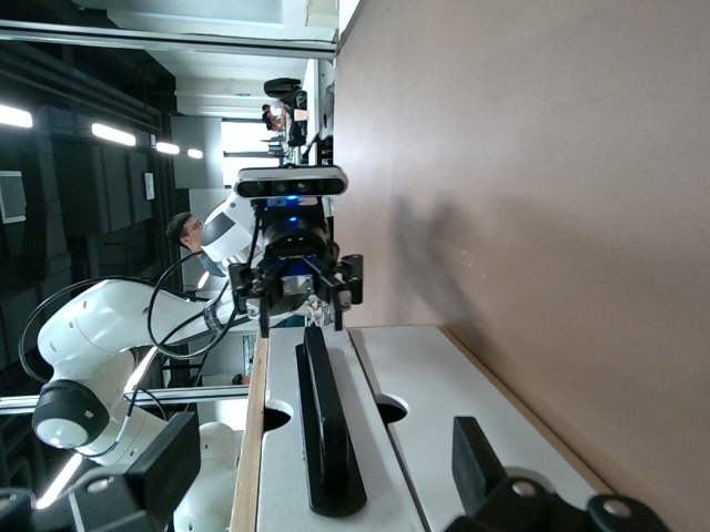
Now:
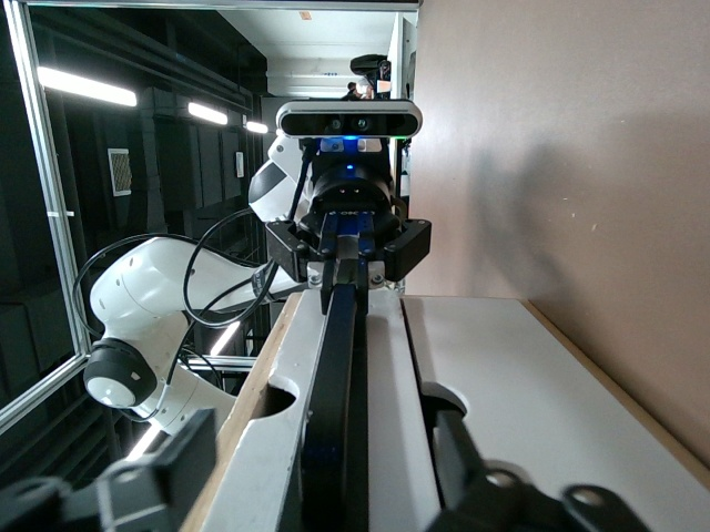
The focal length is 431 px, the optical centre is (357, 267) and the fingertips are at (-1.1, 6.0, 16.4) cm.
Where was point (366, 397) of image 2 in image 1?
[340, 407]
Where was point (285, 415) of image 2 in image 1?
[288, 426]
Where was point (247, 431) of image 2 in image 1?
[266, 439]
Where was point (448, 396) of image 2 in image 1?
[393, 402]
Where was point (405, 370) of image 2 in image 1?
[363, 387]
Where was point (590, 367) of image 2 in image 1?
[487, 374]
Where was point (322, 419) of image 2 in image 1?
[332, 421]
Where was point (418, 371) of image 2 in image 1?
[371, 387]
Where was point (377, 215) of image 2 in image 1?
[318, 257]
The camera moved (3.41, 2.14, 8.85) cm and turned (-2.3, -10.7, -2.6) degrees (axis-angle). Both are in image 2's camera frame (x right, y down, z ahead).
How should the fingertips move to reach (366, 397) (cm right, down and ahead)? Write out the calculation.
In image 1: (340, 407)
Lens distortion: small
Corrected for the turn = (340, 407) rotated by (2.3, 10.7, 2.6) degrees = (415, 390)
Disparity in x = 415 - 366 = 49 px
Pixels from centre = 415 - 357 = 58 px
Depth = (focal length × move right - pixels from centre × move ahead) / disparity = (431 × 3.41 - 58 × 8.85) / 49 = (1469.71 - 513.3) / 49 = 956.41 / 49 = 19.5 cm
Right of the camera = (x - centre x) × depth / focal length = (366 - 357) × 19.5 / 431 = 0.4 cm
Down from the camera = (y - centre y) × depth / focal length = (397 - 267) × 19.5 / 431 = 5.9 cm
From the fingertips = (right, down, depth) - fingertips = (0.4, 5.9, 19.5) - (-1.1, 6.0, 16.4) = (1.5, -0.1, 3.1) cm
Is that point where the fingertips would close? no
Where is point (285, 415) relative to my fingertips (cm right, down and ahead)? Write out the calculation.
In image 1: (288, 426)
Lens distortion: small
Corrected for the turn = (288, 426) rotated by (2.3, 10.7, 2.6) degrees = (363, 403)
Disparity in x = 363 - 285 = 78 px
Pixels from centre = 363 - 357 = 6 px
Depth = (focal length × move right - pixels from centre × move ahead) / disparity = (431 × 3.41 - 6 × 8.85) / 78 = (1469.71 - 53.1) / 78 = 1416.61 / 78 = 18.2 cm
Right of the camera = (x - centre x) × depth / focal length = (285 - 357) × 18.2 / 431 = -3.0 cm
Down from the camera = (y - centre y) × depth / focal length = (415 - 267) × 18.2 / 431 = 6.2 cm
From the fingertips = (right, down, depth) - fingertips = (-3.0, 6.2, 18.2) - (-1.1, 6.0, 16.4) = (-1.9, 0.2, 1.8) cm
Is that point where the fingertips would close? no
